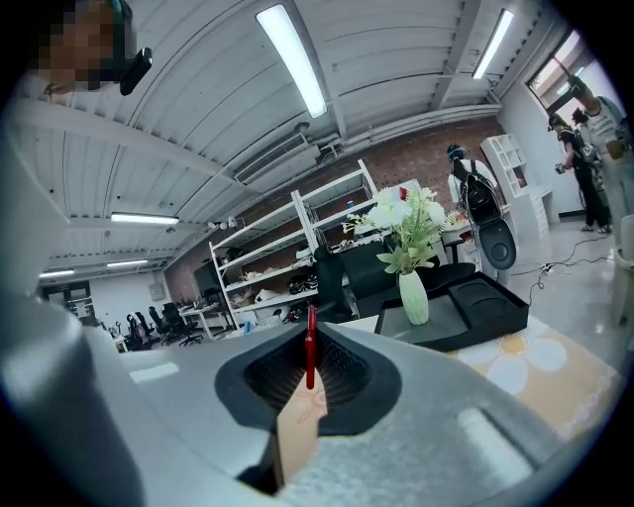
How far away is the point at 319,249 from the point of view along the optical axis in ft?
5.254

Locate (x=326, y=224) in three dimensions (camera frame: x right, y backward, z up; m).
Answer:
(0.186, -2.046, 0.344)

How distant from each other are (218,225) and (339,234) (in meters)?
2.265

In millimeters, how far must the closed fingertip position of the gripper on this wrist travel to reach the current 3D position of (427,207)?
322

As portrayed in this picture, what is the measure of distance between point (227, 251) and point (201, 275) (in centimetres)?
122.3

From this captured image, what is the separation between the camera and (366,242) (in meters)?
1.727

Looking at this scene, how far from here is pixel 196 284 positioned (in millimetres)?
3688

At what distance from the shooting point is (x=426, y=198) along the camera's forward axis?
0.270 metres

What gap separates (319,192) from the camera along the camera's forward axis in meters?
1.955

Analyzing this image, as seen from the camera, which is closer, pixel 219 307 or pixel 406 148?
pixel 406 148

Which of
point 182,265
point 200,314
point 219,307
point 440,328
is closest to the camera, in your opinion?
point 440,328

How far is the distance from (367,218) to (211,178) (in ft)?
8.487

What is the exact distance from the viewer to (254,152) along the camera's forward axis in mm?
2028

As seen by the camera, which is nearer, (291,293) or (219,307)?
(291,293)

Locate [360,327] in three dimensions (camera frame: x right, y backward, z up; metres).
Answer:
(0.138, -0.398, -0.230)

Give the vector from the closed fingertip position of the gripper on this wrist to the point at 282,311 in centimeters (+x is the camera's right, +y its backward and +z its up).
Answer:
(-47.4, -215.0, -94.6)

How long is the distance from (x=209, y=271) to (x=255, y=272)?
1.433 meters

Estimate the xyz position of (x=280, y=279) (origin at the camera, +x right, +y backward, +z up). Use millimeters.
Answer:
(-615, -2789, -590)

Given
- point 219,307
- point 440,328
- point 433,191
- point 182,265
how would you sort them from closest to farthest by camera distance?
point 440,328, point 433,191, point 219,307, point 182,265

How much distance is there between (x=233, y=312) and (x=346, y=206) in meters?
2.805

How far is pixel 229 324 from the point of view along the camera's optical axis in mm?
2990

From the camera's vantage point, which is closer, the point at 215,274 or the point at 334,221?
the point at 334,221

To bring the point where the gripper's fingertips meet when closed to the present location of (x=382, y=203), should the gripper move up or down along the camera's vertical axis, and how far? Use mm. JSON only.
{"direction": "up", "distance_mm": 157}

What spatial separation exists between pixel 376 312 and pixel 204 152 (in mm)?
2790

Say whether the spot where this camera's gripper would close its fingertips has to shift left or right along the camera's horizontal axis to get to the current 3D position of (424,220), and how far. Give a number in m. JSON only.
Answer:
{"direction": "right", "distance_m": 0.234}

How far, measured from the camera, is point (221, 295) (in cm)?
303.0

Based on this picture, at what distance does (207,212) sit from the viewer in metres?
3.072
